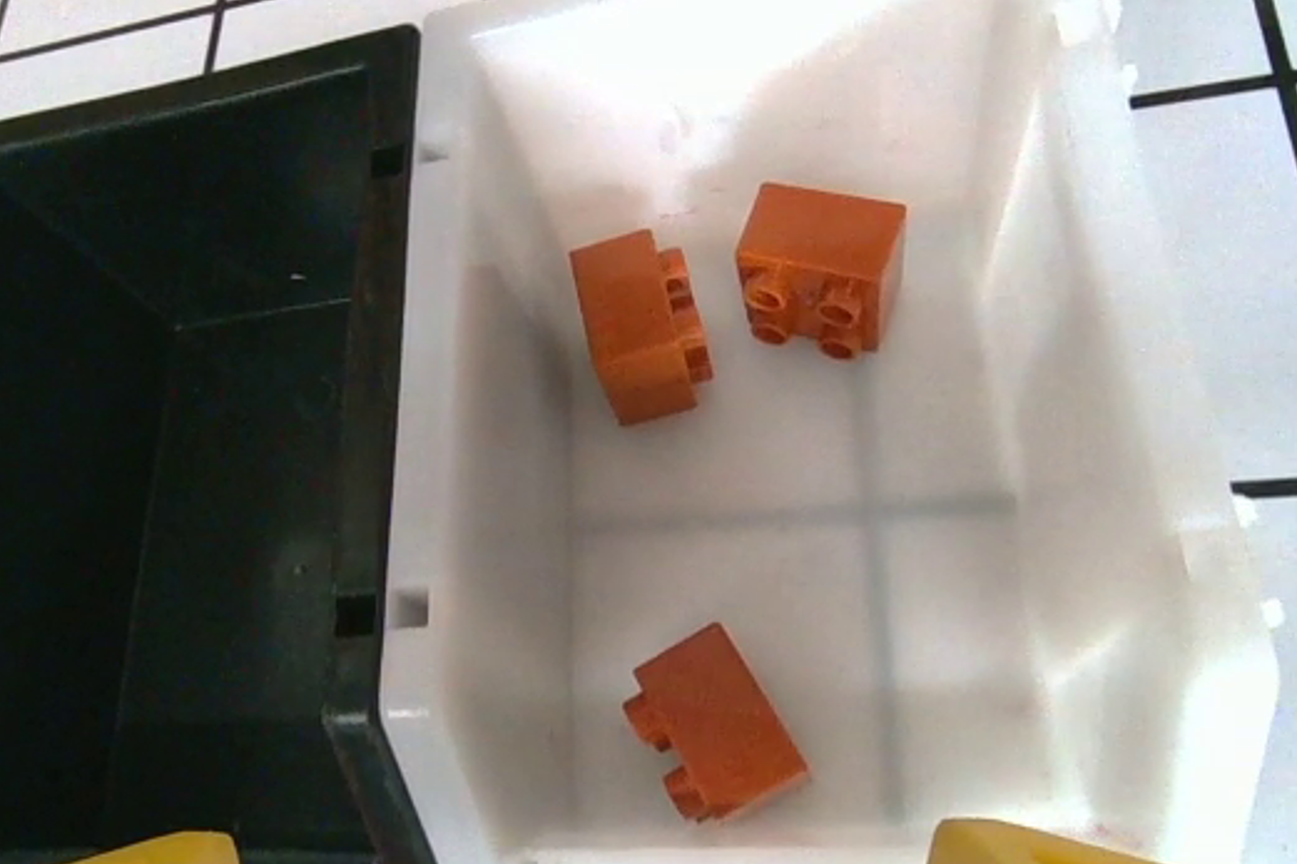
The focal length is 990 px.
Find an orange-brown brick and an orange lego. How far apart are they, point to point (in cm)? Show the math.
Orange-brown brick: at (638, 307), depth ≈ 21.4 cm
Orange lego: at (698, 705), depth ≈ 18.2 cm
Difference across the image ≈ 8.1 cm
Depth difference = 21.4 − 18.2 = 3.2 cm
Straight-line distance = √(difference across the image² + depth difference²) = √(8.1² + 3.2²) = 8.7 cm
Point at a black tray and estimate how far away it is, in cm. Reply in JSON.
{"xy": [100, 618], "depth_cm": 24.3}
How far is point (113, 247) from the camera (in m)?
0.247
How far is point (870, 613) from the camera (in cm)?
21.0
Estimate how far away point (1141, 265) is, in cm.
14.4
